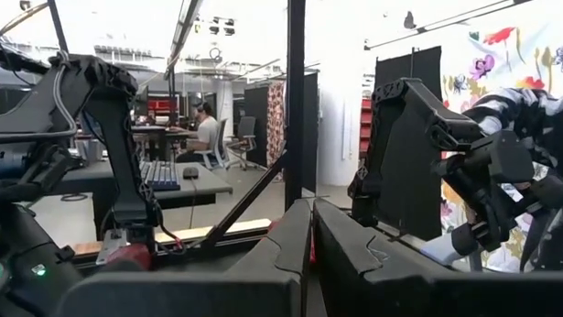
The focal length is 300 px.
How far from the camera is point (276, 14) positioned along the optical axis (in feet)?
16.07

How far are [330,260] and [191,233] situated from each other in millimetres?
761

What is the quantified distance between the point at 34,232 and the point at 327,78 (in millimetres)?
4623

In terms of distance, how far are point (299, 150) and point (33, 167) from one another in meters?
0.57

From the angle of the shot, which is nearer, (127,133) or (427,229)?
(127,133)

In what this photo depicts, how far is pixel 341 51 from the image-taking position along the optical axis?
4.46 m

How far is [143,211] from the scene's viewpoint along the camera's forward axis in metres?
0.59

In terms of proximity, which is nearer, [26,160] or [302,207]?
[302,207]

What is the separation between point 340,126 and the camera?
183.83 inches

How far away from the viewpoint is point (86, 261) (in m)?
0.63

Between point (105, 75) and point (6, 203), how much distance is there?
0.728 ft

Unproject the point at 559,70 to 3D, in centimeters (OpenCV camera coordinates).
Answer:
(148.4, -47.1, 155.0)

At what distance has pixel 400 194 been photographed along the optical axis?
2988 millimetres

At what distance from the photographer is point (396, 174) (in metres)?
3.02

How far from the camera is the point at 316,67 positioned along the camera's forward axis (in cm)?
461.9

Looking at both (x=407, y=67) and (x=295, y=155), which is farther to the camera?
(x=407, y=67)

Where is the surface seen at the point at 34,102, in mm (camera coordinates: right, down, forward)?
(-263, -60, 315)
